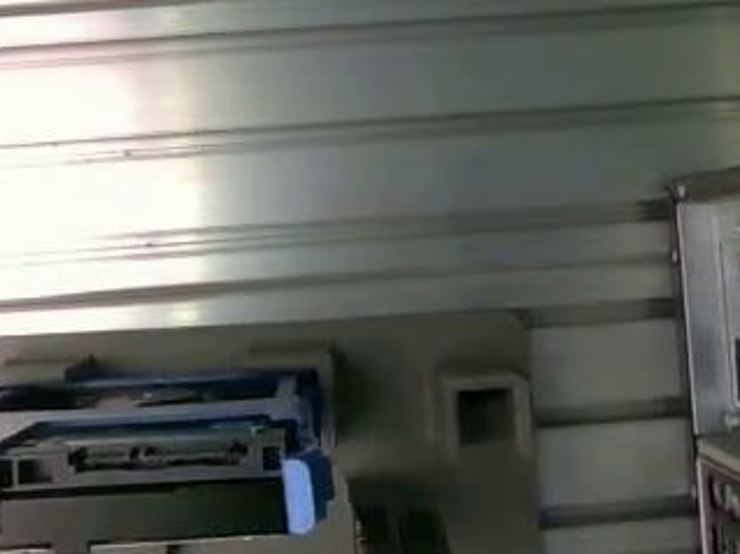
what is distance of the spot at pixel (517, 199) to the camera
approx. 14.7 inches
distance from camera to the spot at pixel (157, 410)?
approx. 10.0 inches
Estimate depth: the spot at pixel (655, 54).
approx. 14.7 inches
